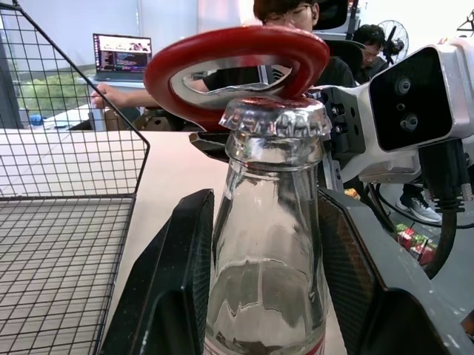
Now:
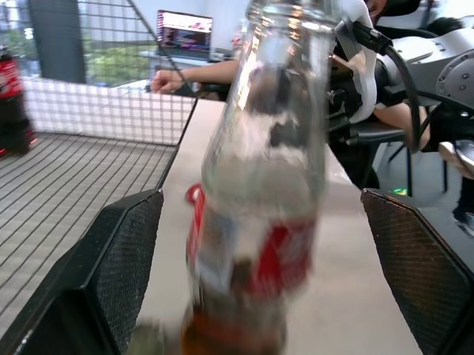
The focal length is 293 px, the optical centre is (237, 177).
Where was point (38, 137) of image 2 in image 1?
out of view
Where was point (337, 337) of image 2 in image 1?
out of view
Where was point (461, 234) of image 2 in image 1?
on the gripper
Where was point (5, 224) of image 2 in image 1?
out of view
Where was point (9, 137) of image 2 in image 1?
out of view
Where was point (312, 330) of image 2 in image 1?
out of view
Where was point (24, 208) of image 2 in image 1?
out of view
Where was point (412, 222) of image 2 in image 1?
on the gripper
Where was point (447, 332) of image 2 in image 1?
on the gripper
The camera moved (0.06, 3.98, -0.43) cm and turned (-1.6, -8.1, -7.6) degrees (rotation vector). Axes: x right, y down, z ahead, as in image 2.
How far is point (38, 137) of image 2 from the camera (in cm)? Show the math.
Same point in image 1: out of view, so can't triangulate
Depth by eye ≈ 37.6 cm
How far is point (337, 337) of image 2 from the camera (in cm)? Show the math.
Same point in image 1: out of view, so can't triangulate
Depth by eye ≈ 17.3 cm
